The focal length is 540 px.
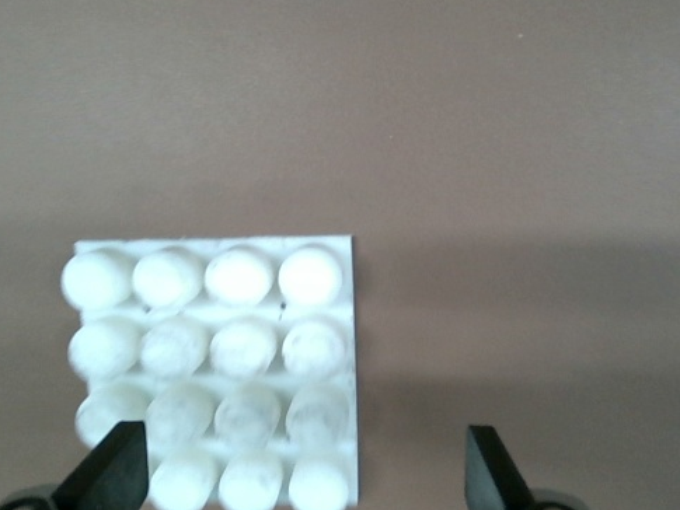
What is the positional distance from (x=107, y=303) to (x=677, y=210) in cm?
25.4

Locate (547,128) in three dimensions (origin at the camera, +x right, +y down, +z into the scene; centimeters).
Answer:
(9.0, -5.5, 23.3)

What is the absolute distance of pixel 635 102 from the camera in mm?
229

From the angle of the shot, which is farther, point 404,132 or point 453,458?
point 453,458

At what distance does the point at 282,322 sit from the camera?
0.250 m

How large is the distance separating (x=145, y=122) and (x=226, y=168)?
0.140ft

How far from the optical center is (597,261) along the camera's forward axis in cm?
24.0

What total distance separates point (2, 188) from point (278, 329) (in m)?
0.147

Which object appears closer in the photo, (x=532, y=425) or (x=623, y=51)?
(x=623, y=51)

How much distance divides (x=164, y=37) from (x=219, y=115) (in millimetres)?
42

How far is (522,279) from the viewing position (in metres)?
0.243

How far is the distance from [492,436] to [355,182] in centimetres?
13.4

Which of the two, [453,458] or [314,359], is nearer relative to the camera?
[314,359]

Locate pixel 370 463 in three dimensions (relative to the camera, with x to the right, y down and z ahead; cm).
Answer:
(1.5, 10.0, 26.2)

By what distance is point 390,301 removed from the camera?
0.250m

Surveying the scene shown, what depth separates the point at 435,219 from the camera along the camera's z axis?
0.242 meters

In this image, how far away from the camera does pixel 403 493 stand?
0.863ft

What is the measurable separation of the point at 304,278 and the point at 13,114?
0.157 m

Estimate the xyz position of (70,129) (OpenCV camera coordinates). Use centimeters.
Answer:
(-12.4, -5.8, 24.9)

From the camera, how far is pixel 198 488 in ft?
0.828

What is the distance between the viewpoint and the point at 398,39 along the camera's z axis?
0.762 ft
